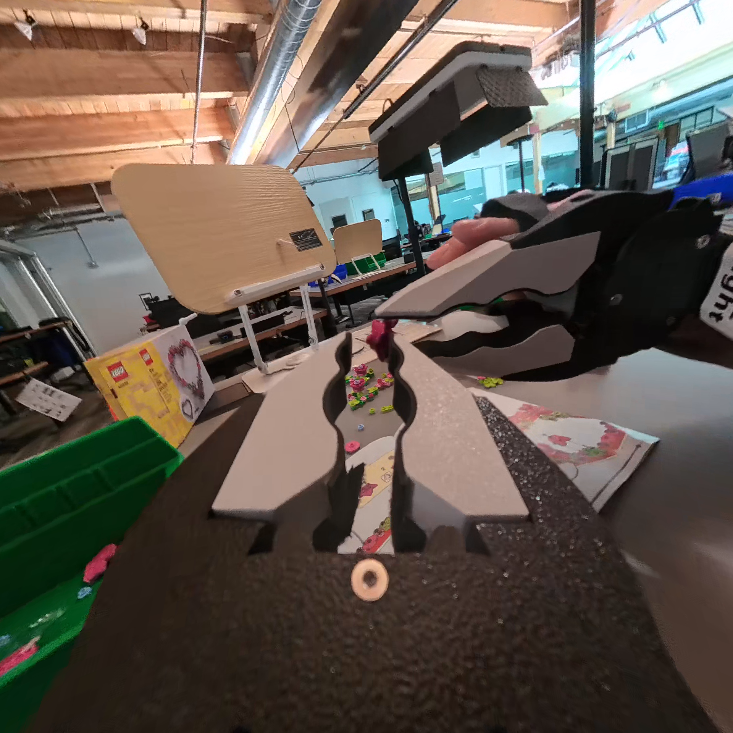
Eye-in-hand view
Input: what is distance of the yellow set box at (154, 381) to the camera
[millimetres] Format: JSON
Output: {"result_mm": 408}
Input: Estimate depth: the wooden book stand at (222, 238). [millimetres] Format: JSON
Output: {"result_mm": 505}
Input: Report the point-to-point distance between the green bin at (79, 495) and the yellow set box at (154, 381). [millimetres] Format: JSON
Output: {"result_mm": 189}
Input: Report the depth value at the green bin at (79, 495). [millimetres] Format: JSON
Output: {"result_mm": 246}
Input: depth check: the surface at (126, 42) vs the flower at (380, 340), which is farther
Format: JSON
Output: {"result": "surface at (126, 42)"}
